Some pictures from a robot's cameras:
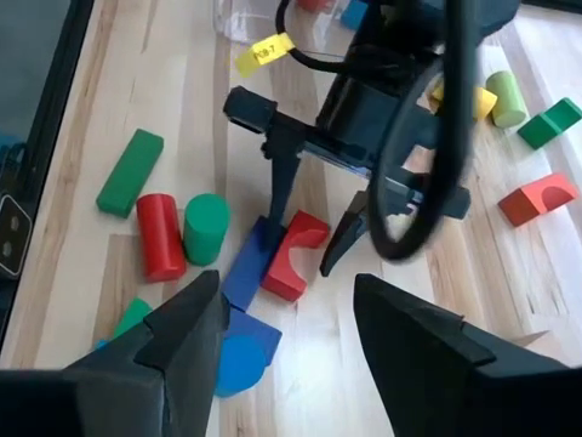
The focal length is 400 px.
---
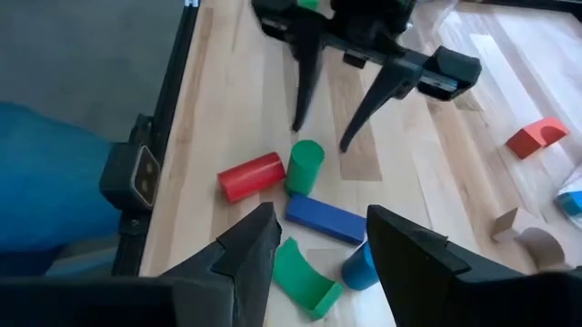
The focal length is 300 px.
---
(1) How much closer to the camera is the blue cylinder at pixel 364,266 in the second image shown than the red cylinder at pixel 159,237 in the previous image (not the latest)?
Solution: 5.7 cm
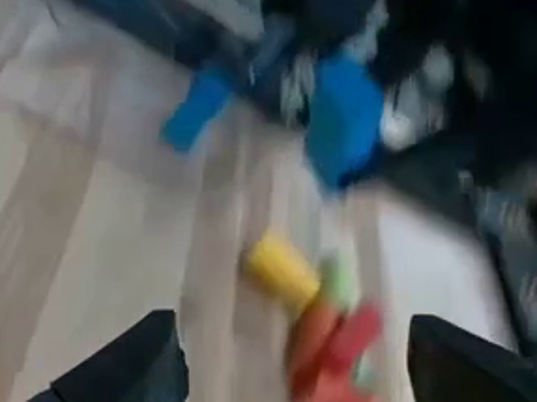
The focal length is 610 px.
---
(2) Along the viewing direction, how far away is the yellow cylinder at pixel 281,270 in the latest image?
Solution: 48.3 cm
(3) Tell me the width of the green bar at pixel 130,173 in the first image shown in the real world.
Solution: 2.7 cm
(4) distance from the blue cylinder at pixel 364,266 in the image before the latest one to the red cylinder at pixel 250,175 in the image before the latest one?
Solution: 12.5 cm
